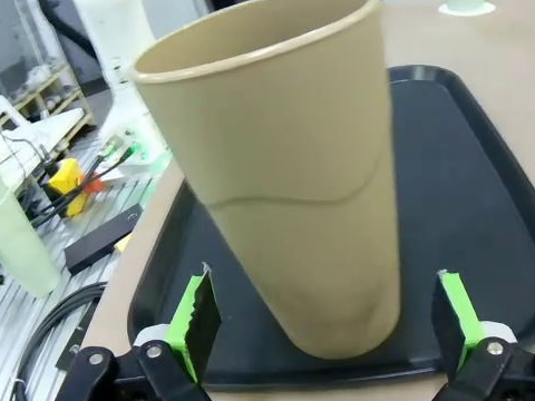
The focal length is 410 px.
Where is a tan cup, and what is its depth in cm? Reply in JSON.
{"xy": [266, 94], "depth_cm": 10.0}
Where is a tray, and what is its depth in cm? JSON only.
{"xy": [475, 221], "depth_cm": 24.4}
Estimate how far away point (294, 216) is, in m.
0.13
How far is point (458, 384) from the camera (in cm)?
7.7
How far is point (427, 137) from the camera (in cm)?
33.0
